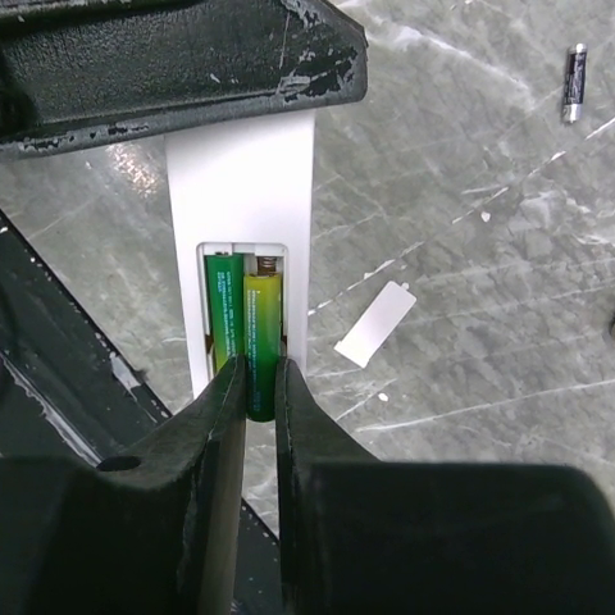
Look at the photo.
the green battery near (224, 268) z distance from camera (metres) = 0.13
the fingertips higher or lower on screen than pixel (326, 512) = higher
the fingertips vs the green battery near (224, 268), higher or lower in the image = lower
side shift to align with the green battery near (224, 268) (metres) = 0.01 left
